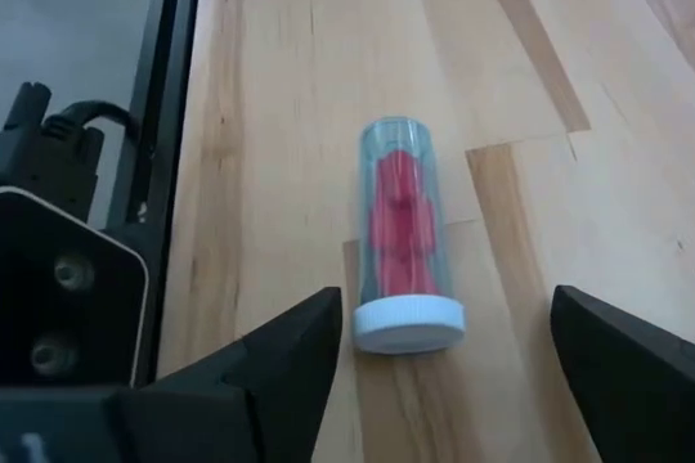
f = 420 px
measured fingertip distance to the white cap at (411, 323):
21 mm
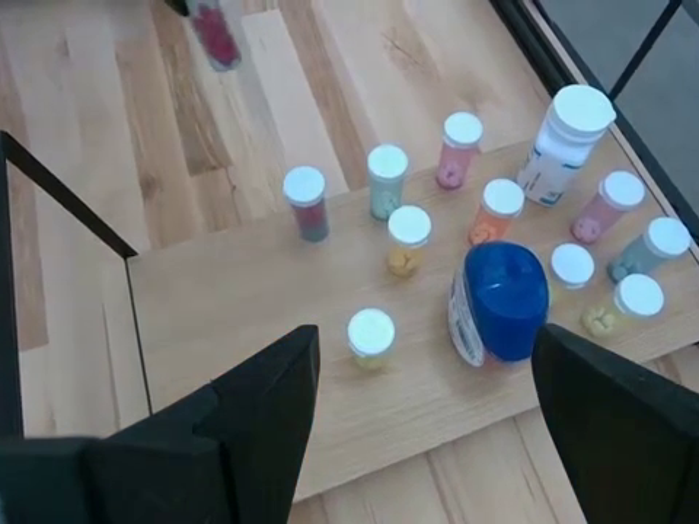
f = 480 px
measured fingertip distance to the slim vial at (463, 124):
249 mm
